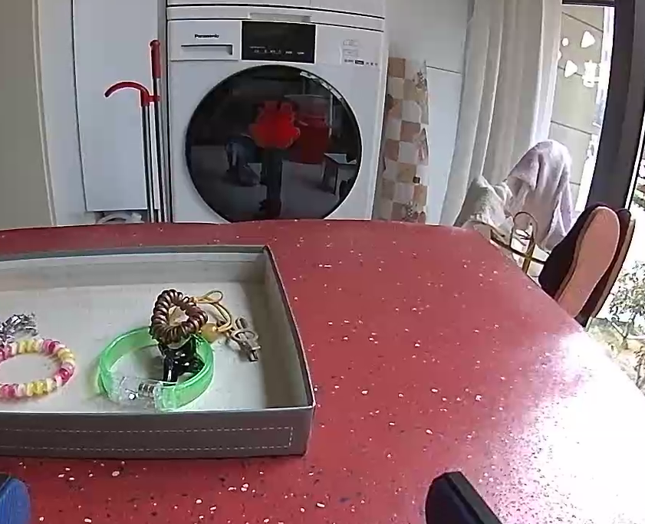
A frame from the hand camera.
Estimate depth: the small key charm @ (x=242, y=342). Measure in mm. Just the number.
320
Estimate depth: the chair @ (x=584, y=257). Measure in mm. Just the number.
778
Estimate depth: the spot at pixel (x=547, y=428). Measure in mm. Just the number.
290
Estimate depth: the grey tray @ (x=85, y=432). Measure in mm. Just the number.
207
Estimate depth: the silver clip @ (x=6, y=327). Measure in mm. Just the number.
295
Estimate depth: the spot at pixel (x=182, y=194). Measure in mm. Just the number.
1297
